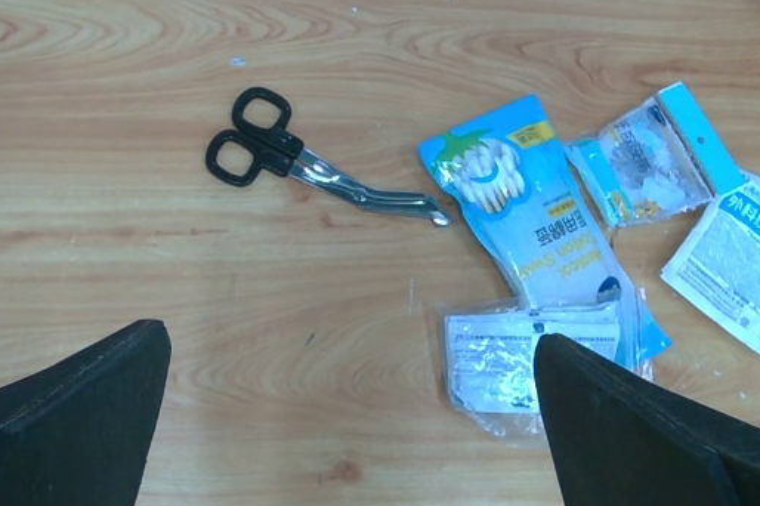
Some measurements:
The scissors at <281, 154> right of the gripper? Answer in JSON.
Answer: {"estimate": false}
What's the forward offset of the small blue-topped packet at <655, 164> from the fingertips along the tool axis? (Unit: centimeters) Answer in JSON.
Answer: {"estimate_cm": 22.1}
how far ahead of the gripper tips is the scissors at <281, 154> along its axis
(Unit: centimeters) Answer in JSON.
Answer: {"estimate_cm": 20.5}
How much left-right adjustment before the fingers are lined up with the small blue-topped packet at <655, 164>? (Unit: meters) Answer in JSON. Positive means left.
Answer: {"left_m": -0.186}
